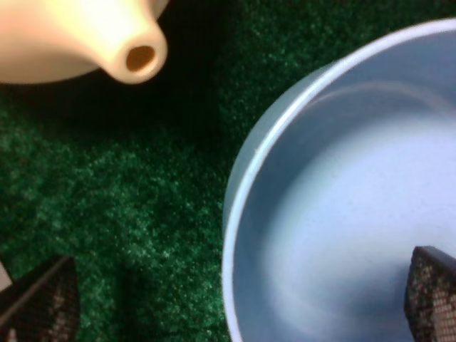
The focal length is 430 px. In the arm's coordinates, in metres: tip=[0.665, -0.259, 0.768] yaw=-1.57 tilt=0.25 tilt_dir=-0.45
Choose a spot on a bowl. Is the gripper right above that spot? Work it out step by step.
Bowl: at (342, 214)
Going straight down, the gripper lands at: (242, 284)
Offset right in the image ≈ 0.041 m
Offset up in the image ≈ 0.010 m
Image right, in the arm's axes = (cos(yaw), sin(yaw)) = (cos(-1.57), sin(-1.57)) = (0.001, -1.000)
Image up, in the arm's axes = (-sin(yaw), cos(yaw)) = (1.000, 0.001)
Move = offset right × image right + offset up × image up = 0.041 × (0.001, -1.000) + 0.010 × (1.000, 0.001) = (0.010, -0.041) m
New position = tip + move = (0.665, -0.259) + (0.010, -0.041) = (0.675, -0.300) m
Length of the move = √(0.010² + (-0.041)²) = 0.042 m
Lined up (within 0.02 m)? 0.042 ≥ 0.02, so no
